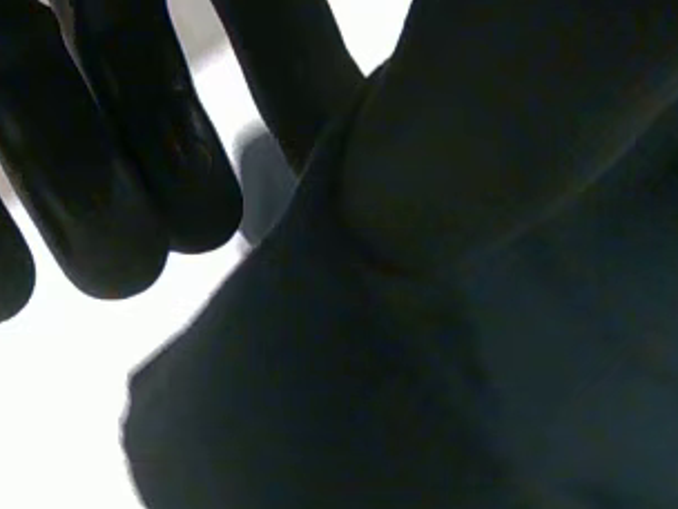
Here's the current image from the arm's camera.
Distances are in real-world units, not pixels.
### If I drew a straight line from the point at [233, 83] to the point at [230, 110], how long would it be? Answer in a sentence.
In the real scene, the point at [233, 83] and the point at [230, 110] are separated by 0.057 m, point to point.

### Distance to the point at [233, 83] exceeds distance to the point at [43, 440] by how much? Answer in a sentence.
With the point at [43, 440] set to zero depth, the point at [233, 83] sits at 0.330 m.

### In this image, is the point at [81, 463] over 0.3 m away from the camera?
Yep.

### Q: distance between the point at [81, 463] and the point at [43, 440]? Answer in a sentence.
Measured in 3D, the distance from the point at [81, 463] to the point at [43, 440] is 0.037 m.

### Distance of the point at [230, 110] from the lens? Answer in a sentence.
The picture puts the point at [230, 110] at a depth of 0.687 m.

